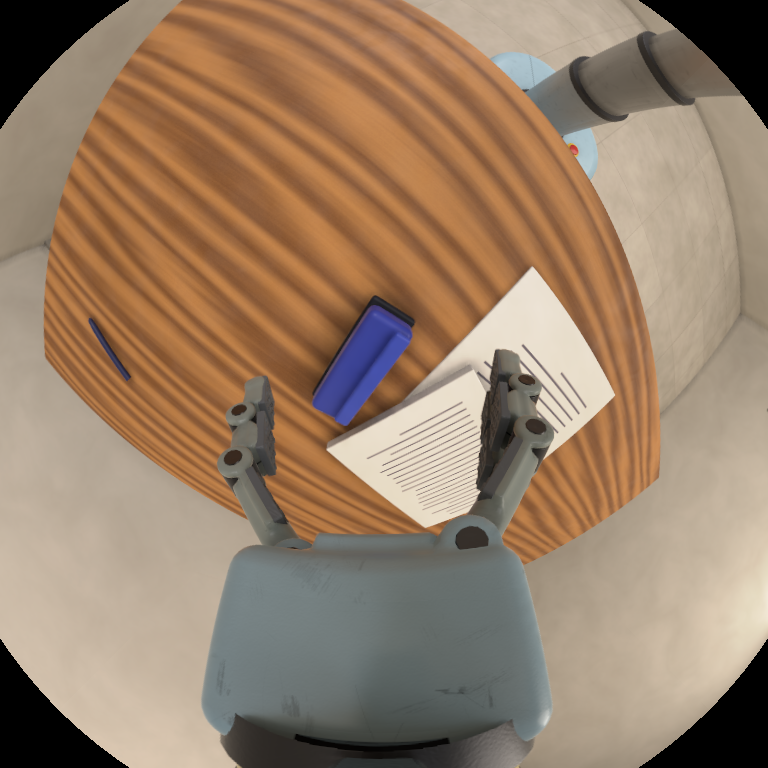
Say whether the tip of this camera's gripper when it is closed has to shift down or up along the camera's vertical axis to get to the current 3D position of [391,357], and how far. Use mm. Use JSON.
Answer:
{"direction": "up", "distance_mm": 28}

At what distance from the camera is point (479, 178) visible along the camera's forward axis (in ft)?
0.712

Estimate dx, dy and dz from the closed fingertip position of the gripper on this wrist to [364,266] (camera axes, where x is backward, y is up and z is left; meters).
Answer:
(-0.124, 0.123, 0.017)

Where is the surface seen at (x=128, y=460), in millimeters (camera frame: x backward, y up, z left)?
(-693, -284, 948)

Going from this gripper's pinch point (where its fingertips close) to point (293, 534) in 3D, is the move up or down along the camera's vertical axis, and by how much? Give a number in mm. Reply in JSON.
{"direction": "down", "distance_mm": 44}

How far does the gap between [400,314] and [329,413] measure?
139mm

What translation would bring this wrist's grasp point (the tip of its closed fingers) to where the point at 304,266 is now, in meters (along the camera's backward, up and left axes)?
(-0.121, 0.126, 0.081)

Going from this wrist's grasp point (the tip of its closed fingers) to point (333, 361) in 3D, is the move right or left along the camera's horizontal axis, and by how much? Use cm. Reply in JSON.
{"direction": "left", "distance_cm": 5.6}

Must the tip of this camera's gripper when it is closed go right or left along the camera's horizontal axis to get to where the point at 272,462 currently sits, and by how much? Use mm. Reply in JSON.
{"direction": "left", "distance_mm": 43}

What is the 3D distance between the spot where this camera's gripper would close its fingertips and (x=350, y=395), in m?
0.159

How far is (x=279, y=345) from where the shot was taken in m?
0.316

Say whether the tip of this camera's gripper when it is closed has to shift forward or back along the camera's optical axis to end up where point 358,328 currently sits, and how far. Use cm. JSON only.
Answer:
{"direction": "forward", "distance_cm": 12.5}

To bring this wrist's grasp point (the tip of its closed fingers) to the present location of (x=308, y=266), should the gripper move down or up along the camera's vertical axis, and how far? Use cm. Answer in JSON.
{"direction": "up", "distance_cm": 12.5}

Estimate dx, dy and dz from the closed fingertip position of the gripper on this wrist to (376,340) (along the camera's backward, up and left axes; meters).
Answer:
(-0.126, 0.044, 0.005)

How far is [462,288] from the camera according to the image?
0.284 meters

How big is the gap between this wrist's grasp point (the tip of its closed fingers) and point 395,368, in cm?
19.3

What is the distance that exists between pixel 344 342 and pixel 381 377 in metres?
0.061

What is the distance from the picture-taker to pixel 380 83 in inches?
6.22

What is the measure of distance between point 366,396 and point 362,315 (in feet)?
0.285

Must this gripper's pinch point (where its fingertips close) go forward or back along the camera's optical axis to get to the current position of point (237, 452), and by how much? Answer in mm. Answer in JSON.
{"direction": "back", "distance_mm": 54}
